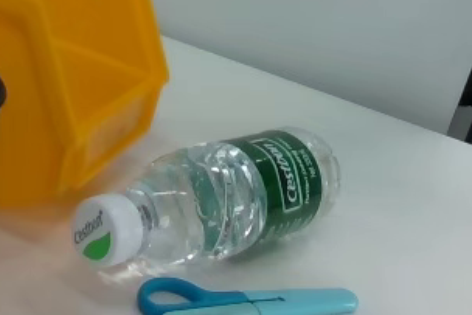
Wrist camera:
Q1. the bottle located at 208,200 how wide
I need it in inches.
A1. 2.3 in.

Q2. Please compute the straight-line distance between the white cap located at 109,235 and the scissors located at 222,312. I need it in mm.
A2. 68 mm.

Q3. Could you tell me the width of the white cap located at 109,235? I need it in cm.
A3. 3.3 cm.

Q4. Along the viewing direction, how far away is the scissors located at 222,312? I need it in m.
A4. 0.443 m.

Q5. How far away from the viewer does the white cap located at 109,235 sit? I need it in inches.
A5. 16.7 in.

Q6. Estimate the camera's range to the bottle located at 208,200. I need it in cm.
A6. 46.6 cm.

